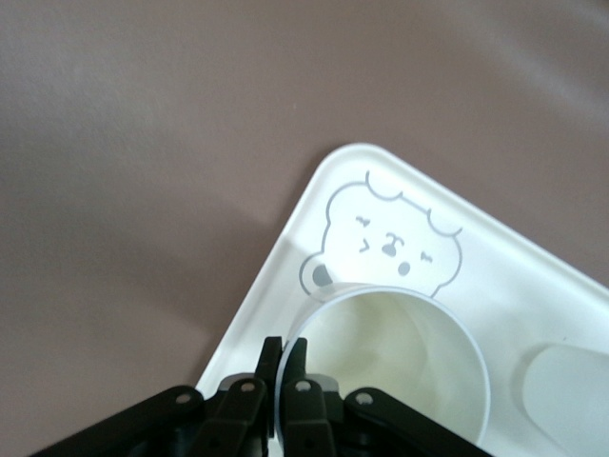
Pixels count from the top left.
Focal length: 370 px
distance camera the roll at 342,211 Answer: This photo doesn't show any roll.
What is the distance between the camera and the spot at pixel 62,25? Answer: roughly 8.5 inches
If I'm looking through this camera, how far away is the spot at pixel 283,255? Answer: roughly 9.3 inches
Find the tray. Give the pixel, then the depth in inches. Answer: 514,276, 10.2 inches
